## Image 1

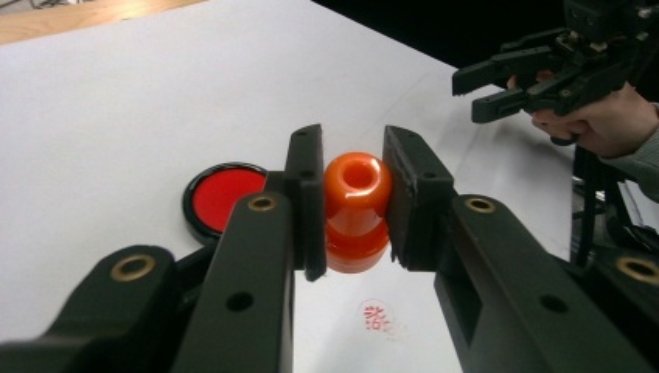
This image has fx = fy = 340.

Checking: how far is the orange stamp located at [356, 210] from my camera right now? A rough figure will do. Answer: roughly 95 mm
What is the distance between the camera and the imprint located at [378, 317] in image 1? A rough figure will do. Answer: roughly 196 mm
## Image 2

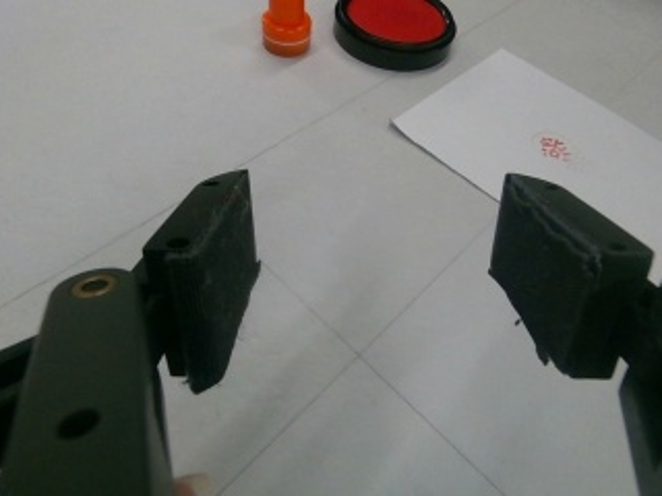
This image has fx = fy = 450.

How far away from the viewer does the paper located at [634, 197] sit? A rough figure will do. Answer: roughly 200 mm
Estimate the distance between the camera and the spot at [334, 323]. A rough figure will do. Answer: roughly 151 mm
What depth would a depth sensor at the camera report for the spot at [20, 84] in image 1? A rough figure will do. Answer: roughly 264 mm
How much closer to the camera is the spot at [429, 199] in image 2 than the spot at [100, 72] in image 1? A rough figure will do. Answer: 112 mm
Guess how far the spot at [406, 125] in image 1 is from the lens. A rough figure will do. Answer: roughly 353 mm
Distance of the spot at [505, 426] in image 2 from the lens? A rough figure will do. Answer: roughly 137 mm
